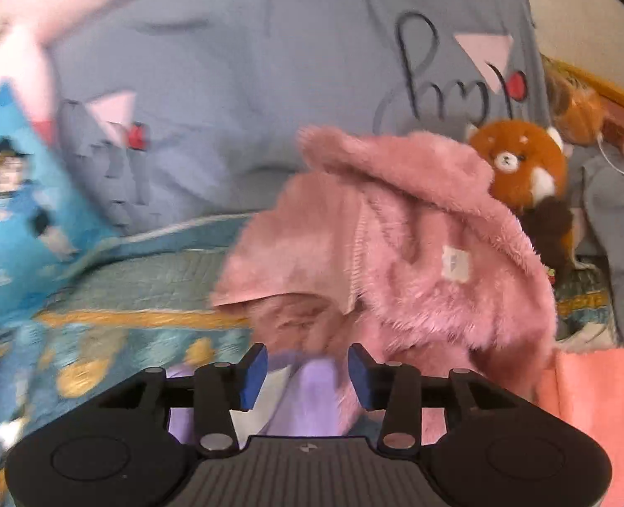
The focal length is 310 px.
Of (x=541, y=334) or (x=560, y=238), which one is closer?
(x=541, y=334)

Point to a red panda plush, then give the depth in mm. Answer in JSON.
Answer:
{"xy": [520, 164], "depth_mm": 274}

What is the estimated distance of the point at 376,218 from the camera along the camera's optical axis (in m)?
0.232

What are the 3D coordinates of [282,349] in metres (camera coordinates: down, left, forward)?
(0.077, 0.023, 0.241)

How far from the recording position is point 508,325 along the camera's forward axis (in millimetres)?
202

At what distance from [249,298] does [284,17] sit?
379mm

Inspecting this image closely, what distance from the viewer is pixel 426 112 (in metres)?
0.392

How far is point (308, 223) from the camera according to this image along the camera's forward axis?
0.824 feet

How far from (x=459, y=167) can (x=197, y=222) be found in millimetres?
384

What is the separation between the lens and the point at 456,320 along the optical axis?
0.205 m

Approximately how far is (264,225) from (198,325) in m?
0.143

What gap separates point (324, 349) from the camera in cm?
22.3

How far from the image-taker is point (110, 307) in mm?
375

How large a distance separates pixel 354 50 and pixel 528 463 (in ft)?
1.494

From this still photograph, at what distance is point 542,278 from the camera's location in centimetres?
19.0

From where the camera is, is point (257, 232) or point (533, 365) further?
point (257, 232)

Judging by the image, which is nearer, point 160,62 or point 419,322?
point 419,322

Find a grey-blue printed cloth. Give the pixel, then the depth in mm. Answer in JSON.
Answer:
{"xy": [245, 93], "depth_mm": 397}

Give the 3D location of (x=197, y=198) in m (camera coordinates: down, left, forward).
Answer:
(-0.091, 0.184, 0.475)

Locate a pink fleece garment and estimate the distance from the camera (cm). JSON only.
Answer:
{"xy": [412, 247], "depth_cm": 22.4}
